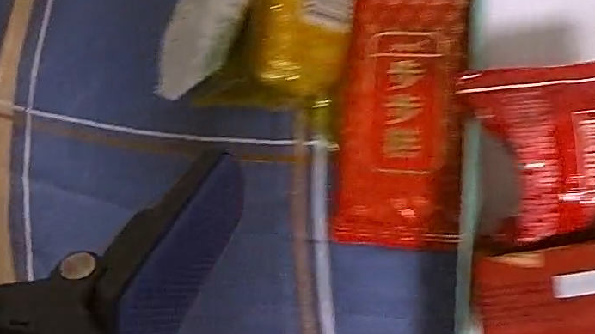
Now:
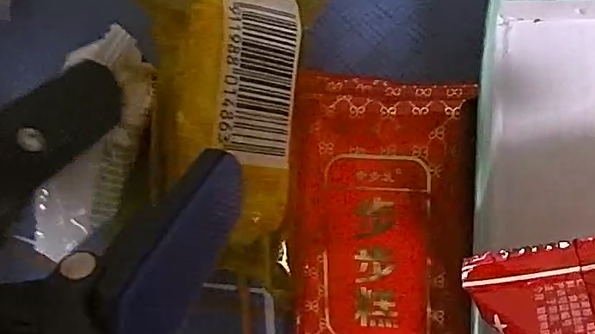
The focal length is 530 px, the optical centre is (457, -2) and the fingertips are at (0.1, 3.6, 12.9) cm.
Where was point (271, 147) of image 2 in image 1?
[338, 18]
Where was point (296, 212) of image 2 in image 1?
[348, 73]
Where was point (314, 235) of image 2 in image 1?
[359, 91]
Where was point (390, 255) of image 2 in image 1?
[414, 102]
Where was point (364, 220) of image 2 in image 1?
[396, 77]
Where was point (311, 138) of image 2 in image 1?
[360, 22]
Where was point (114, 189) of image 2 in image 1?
[223, 49]
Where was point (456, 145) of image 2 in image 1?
[461, 24]
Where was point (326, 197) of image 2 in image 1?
[370, 62]
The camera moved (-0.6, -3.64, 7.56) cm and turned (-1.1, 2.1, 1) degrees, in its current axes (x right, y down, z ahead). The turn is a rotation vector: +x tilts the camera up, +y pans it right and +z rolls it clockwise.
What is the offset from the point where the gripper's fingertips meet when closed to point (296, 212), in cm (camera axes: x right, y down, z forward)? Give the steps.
Same point in image 1: (348, 73)
Lens distortion: too large to triangulate
Depth ≈ 14.7 cm
Right of the camera ≈ -4.9 cm
Down from the camera ≈ 6.5 cm
Offset = (right, down, depth) − fingertips = (-4.9, 6.5, 14.7) − (0.1, 3.6, 12.9) = (-5.0, 2.9, 1.8) cm
Is that point where the fingertips would close? no
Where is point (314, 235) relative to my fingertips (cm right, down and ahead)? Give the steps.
Same point in image 1: (359, 91)
Lens distortion: too large to triangulate
Depth ≈ 14.5 cm
Right of the camera ≈ -4.3 cm
Down from the camera ≈ 7.2 cm
Offset = (right, down, depth) − fingertips = (-4.3, 7.2, 14.5) − (0.1, 3.6, 12.9) = (-4.4, 3.6, 1.6) cm
Is that point where the fingertips would close? no
